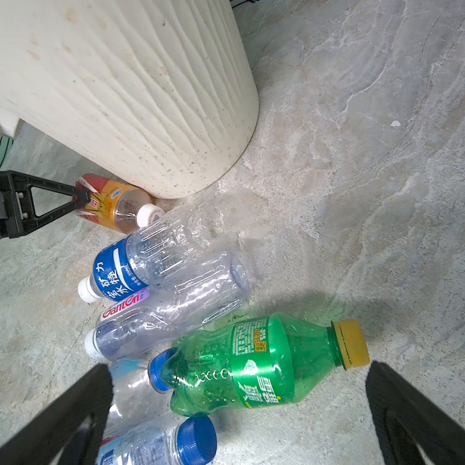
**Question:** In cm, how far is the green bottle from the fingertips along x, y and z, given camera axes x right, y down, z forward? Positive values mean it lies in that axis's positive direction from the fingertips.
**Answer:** (1.3, 3.9, 9.0)

